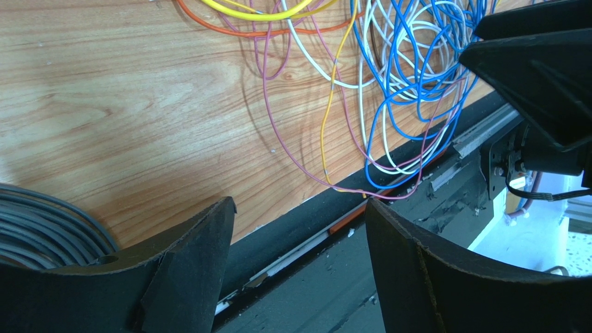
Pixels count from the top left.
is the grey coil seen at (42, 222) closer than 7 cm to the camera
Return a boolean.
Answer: False
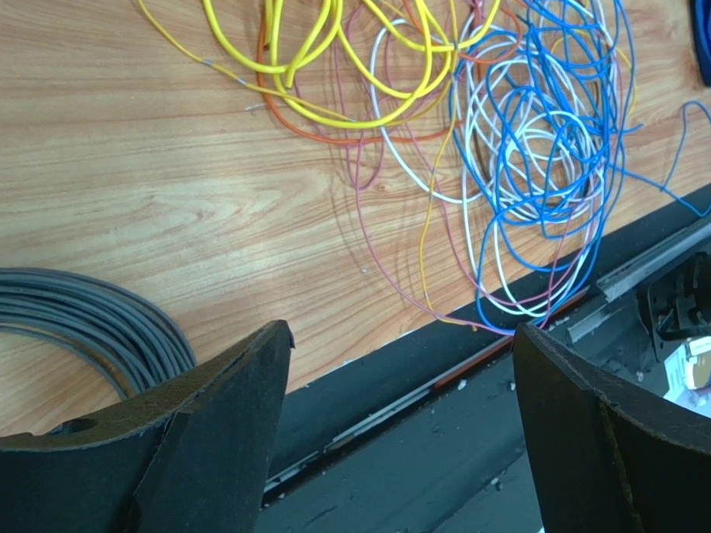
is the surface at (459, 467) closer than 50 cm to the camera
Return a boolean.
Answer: True
